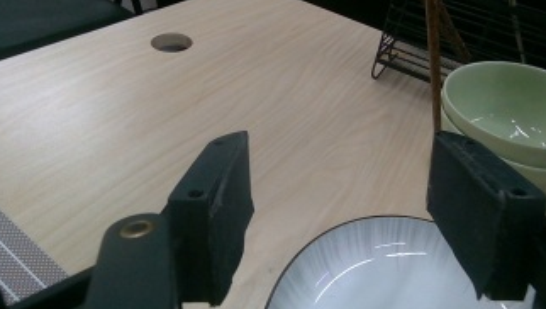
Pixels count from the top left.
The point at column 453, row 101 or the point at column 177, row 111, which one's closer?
The point at column 453, row 101.
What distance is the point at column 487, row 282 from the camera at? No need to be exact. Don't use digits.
Seven centimetres.
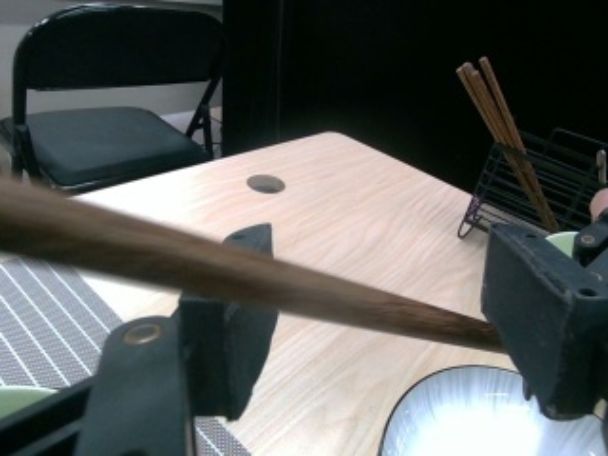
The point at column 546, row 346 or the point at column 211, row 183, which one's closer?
The point at column 546, row 346.
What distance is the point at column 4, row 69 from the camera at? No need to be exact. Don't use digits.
One hundred twenty-six centimetres.
